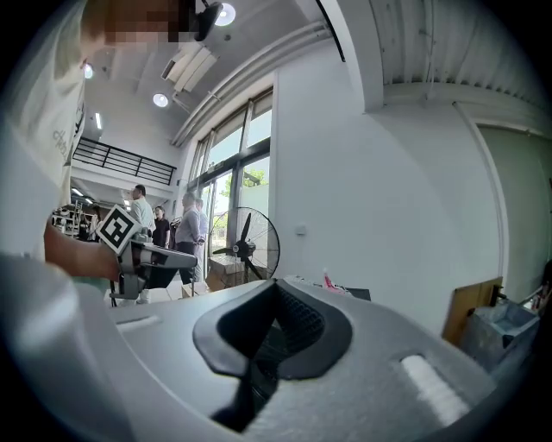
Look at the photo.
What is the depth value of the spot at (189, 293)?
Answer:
3.9 ft
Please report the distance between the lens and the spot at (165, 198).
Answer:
12.7 ft
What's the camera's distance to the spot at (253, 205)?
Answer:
6.6 ft
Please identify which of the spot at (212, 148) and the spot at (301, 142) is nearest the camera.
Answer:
The spot at (301, 142)
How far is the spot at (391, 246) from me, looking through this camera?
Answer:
2.5 ft
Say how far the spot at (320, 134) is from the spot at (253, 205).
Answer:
4.4 ft
